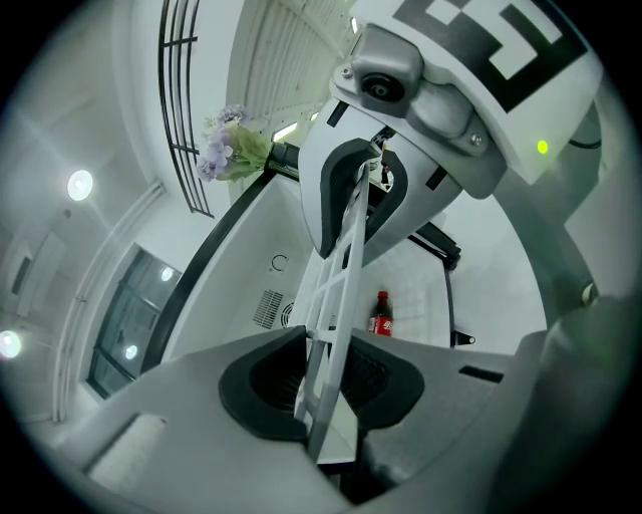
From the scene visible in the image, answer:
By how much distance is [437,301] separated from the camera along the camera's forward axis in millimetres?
284

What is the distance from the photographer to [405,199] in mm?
77

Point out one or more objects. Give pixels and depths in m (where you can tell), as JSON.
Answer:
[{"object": "red-labelled bottle", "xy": [381, 313], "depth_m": 0.379}, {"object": "shelf", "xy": [341, 270]}]

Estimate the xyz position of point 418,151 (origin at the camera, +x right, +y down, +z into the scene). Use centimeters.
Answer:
(5.1, -5.4, 6.1)

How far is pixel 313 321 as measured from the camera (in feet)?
0.378

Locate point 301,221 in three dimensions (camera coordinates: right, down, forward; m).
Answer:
(-0.040, -0.074, 0.321)

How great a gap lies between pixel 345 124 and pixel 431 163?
2.01 inches

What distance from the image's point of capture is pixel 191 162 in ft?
6.089

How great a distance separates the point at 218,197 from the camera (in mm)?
2361

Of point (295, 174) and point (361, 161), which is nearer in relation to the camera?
point (361, 161)

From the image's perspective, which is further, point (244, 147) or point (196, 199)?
point (196, 199)

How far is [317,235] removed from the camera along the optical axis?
4.51 inches

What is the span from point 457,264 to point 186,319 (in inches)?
20.75

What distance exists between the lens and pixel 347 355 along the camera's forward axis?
74 mm

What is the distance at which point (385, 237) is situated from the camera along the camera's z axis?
93mm

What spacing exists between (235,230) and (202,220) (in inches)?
145.49

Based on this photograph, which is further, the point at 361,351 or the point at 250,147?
the point at 250,147

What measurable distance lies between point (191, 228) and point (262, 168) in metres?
3.639
